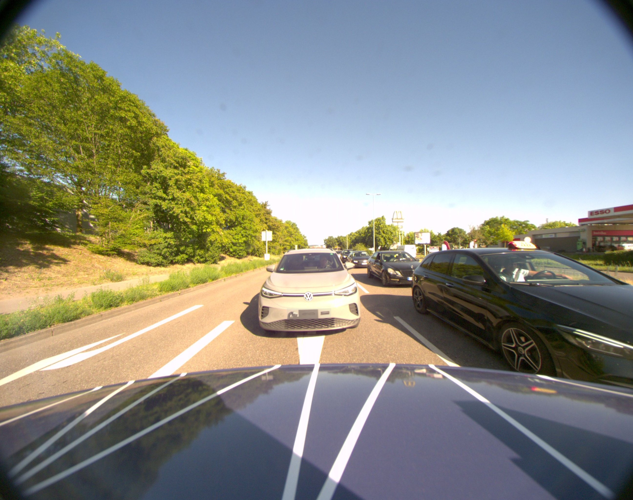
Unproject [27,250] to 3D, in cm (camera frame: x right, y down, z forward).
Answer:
(-1349, -9, 1033)

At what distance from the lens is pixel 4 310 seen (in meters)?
6.11

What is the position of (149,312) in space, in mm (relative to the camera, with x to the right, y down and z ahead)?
(-5096, 1824, 6749)

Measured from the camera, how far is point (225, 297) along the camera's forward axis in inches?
338

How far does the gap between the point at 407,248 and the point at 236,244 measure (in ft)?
84.7

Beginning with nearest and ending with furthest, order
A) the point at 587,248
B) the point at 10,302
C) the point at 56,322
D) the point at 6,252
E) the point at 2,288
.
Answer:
the point at 56,322 → the point at 10,302 → the point at 2,288 → the point at 6,252 → the point at 587,248

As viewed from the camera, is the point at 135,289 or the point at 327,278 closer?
the point at 327,278

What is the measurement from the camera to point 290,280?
15.0ft

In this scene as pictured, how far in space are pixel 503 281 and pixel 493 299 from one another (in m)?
1.47

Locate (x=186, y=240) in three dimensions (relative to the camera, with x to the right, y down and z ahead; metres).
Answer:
(-9.87, -0.90, 16.67)

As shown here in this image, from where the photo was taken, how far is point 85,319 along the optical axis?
17.4ft

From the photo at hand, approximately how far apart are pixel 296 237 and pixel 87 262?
65521 mm

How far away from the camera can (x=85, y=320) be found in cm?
531

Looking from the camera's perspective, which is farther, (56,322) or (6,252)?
(6,252)

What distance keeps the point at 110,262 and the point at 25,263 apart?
11.0 feet

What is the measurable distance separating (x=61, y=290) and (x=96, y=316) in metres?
5.11

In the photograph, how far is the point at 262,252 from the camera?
40145 millimetres

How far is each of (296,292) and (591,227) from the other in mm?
52513

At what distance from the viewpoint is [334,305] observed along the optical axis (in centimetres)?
365

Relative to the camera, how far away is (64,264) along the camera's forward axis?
10.6 m

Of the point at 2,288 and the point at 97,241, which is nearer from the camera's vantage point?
the point at 2,288

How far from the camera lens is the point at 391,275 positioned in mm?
8889

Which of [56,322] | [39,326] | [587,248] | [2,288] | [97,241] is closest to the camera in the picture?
[39,326]
